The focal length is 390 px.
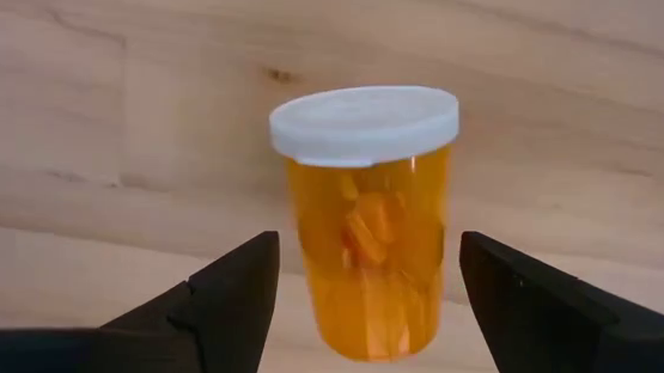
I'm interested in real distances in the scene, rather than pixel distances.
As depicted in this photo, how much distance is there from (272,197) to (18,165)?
84mm

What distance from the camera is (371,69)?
0.396 ft

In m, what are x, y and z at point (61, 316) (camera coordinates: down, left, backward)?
(0.050, 0.104, -0.150)

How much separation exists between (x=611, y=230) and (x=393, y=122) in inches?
4.30

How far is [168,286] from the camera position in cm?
14.6

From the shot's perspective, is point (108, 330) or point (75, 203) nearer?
point (108, 330)

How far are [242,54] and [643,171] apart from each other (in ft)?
0.47

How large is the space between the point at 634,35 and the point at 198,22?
0.14m

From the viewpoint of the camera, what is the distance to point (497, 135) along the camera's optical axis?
5.09 inches

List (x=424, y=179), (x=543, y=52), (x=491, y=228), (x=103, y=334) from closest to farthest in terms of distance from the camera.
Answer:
(x=103, y=334) → (x=424, y=179) → (x=543, y=52) → (x=491, y=228)

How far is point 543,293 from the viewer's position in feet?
0.23

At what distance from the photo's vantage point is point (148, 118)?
12.4 centimetres

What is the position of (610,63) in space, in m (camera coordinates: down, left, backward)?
(-0.040, -0.090, -0.122)

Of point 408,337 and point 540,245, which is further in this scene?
point 540,245

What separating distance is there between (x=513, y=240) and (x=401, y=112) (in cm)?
7.9

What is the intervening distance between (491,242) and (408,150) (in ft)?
0.10

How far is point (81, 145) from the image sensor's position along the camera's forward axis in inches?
4.98

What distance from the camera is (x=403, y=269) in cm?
9.8

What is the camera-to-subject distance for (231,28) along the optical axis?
115 millimetres

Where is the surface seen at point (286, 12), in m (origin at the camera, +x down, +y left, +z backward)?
(-0.052, 0.013, -0.114)

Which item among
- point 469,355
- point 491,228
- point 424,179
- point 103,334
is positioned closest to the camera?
point 103,334

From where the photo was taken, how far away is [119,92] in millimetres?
121

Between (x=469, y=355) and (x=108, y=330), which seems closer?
(x=108, y=330)
